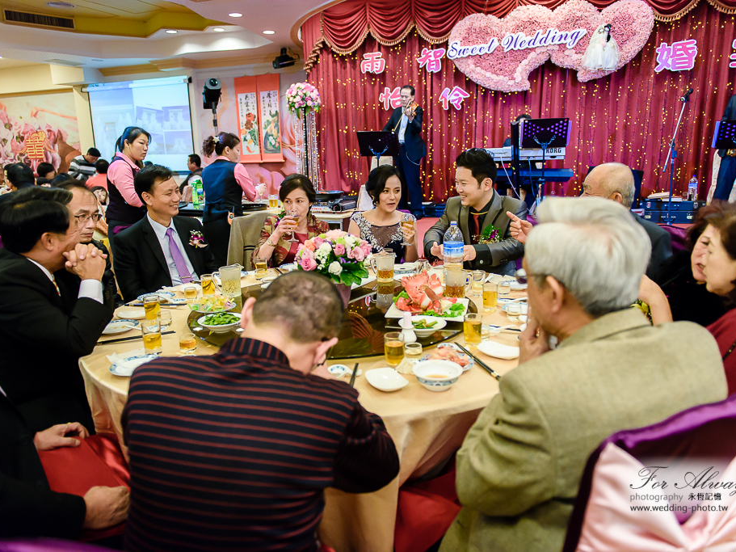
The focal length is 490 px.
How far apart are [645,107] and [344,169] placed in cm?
446

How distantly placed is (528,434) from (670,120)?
7.14 metres

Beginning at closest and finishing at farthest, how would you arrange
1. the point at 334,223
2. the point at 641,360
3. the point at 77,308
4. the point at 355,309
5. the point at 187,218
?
the point at 641,360, the point at 77,308, the point at 355,309, the point at 187,218, the point at 334,223

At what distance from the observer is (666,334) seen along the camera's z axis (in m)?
0.92

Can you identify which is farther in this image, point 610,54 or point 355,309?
point 610,54

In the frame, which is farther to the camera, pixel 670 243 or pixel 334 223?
pixel 334 223

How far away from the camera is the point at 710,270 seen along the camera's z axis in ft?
4.94

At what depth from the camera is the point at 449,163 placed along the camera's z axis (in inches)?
304

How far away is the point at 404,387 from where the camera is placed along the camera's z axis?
4.87ft

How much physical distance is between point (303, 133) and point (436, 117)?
246 centimetres

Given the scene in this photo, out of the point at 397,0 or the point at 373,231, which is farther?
the point at 397,0

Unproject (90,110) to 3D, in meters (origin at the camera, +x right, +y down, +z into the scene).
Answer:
(-6.11, -3.64, 10.79)

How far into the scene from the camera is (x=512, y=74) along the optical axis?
6.93 m

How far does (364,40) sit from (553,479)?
25.6ft

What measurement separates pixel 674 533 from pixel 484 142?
7.17 m

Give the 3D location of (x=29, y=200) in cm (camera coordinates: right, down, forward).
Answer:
(-125, -28, 181)

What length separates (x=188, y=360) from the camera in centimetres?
98

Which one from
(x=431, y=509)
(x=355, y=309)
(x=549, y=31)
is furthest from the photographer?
(x=549, y=31)

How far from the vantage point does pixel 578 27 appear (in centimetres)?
639

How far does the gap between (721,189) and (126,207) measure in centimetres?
678

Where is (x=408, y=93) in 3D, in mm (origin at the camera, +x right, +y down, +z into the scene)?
(578, -2612, 7002)

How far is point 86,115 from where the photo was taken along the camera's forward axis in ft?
35.5

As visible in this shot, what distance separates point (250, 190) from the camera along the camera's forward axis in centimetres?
490
